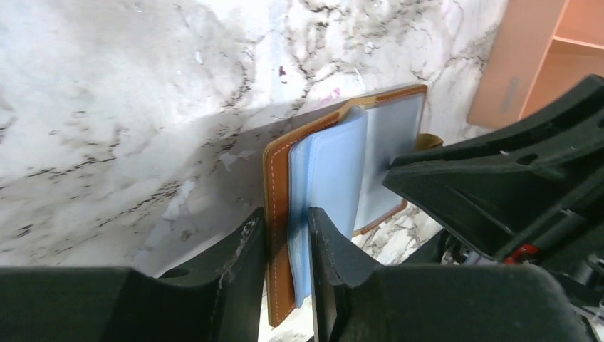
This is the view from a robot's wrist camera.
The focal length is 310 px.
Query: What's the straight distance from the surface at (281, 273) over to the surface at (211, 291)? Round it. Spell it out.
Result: Nine centimetres.
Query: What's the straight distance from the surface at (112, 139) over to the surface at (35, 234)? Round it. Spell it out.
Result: Four centimetres.
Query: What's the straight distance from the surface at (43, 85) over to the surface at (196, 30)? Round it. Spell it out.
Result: Five centimetres.
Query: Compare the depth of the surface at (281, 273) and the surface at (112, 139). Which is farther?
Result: The surface at (281, 273).
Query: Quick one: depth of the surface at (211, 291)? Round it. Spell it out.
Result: Six centimetres.
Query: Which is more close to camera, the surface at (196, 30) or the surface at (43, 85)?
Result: The surface at (43, 85).
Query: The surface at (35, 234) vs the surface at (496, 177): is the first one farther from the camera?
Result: No.
